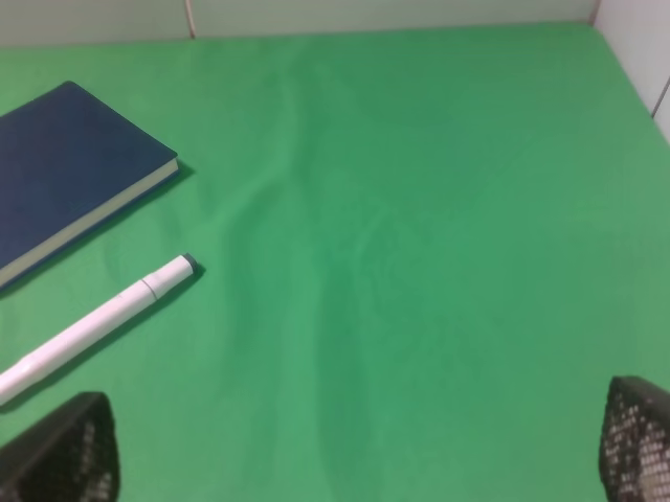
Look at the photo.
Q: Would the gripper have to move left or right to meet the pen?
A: left
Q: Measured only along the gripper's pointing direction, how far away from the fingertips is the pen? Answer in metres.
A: 0.262 m
